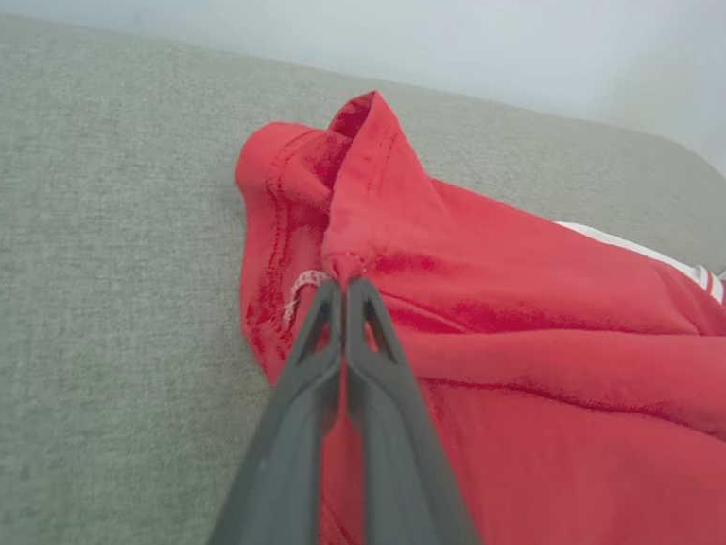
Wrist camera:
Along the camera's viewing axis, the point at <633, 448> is 6.0 in out.
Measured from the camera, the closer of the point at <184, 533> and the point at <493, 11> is the point at <184, 533>.
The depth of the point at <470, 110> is 14.4 in.
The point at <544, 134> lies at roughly 15.5 in from the camera.
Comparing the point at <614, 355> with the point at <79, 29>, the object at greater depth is the point at <79, 29>.
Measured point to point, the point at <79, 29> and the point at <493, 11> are 15.4 in apart.
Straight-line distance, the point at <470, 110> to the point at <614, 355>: 10.0 in.
